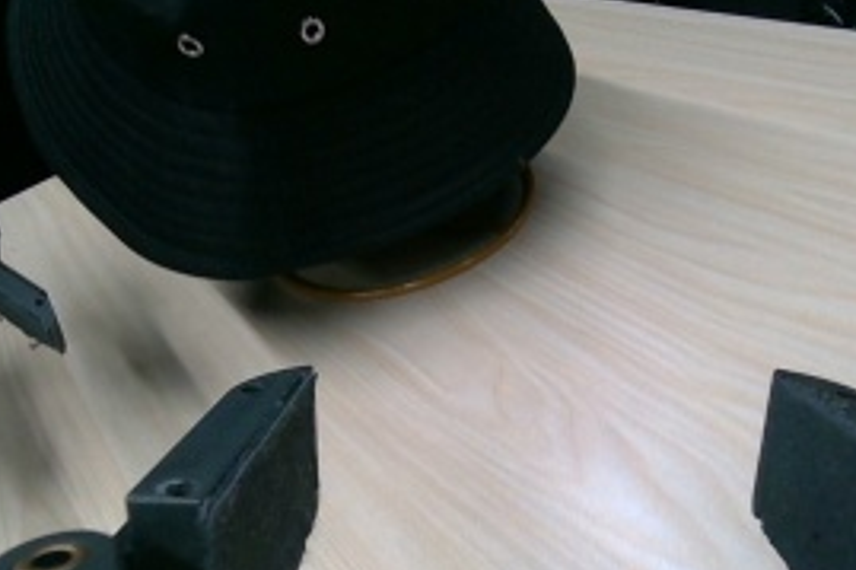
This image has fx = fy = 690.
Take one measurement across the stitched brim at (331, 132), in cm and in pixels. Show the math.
True size ≈ 23.9 cm
Opposite edges: (31, 126), (549, 137)
Size in pixels = sqrt((549 - 31)^2 + (137 - 126)^2) = 518 px
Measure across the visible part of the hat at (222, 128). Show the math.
True size ≈ 24.1 cm
Opposite edges: (30, 128), (555, 128)
Size in pixels = 555 - 30 = 525 px
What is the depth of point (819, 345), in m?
0.262
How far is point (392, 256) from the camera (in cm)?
36.7
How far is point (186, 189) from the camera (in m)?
0.270
